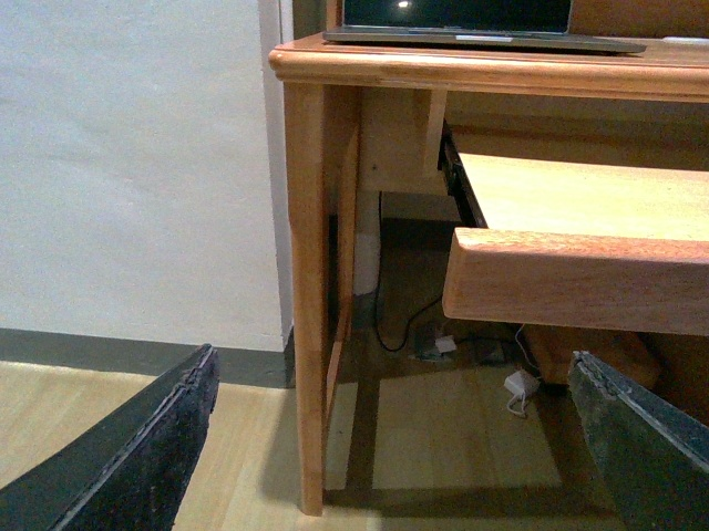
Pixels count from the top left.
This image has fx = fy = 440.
Question: In the gripper's frame, what is the left/right and up/down move toward the desk leg near (304, 99)?
Answer: 5.3 centimetres to the left, 0.6 centimetres up

Question: Range to the desk leg near (304, 99)?
Answer: approximately 39.6 centimetres

